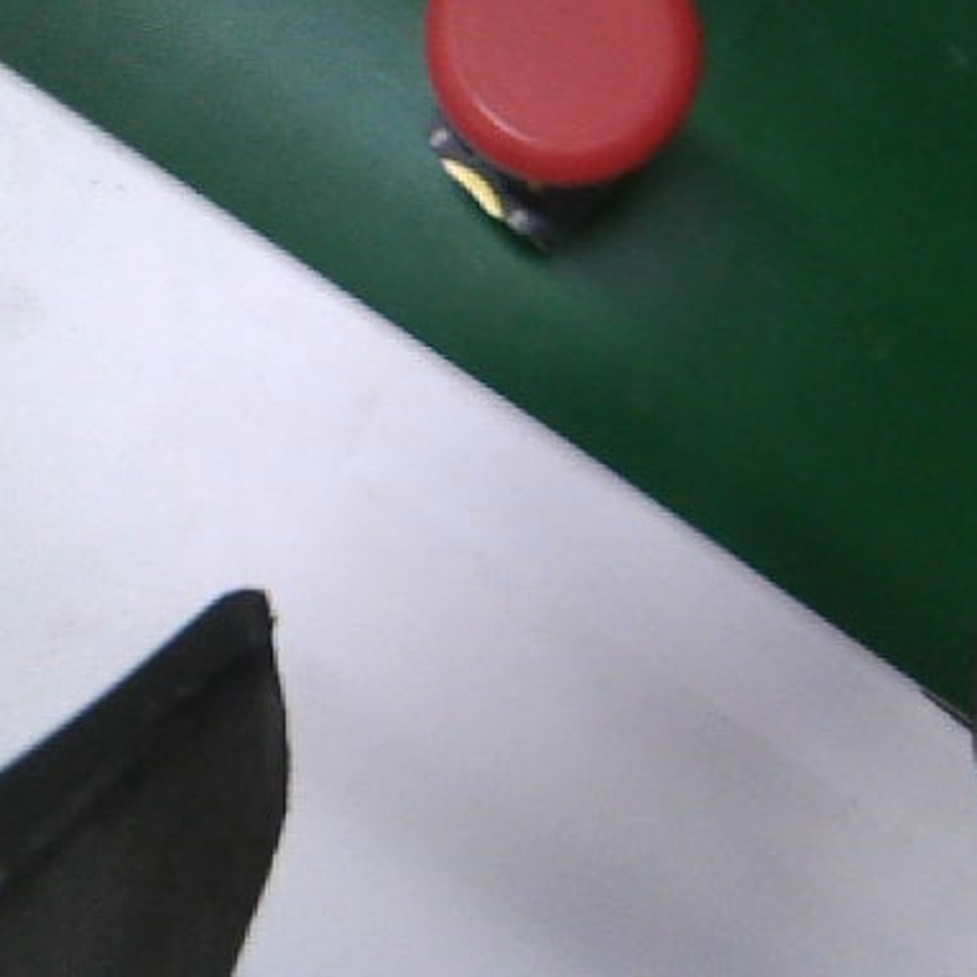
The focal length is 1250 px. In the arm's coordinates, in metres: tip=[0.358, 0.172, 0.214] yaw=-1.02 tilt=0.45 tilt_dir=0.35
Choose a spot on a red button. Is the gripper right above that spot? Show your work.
Red button: pixel (562, 19)
Spot straight below the gripper: (578, 526)
Error right in the image ≈ -0.004 m
Error up in the image ≈ 0.088 m
Image right, in the arm's axes = (cos(yaw), sin(yaw)) = (cos(-1.02), sin(-1.02)) = (0.523, -0.852)
Image up, in the arm's axes = (-sin(yaw), cos(yaw)) = (0.852, 0.523)
Move = error right × image right + error up × image up = -0.004 × (0.523, -0.852) + 0.088 × (0.852, 0.523) = (0.073, 0.049) m
Goal = tip + move = (0.358, 0.172) + (0.073, 0.049) = (0.431, 0.221) m
Length of the move = √(0.073² + 0.049²) = 0.088 m
Lined up (within 0.02 m)? 0.088 ≥ 0.02, so no
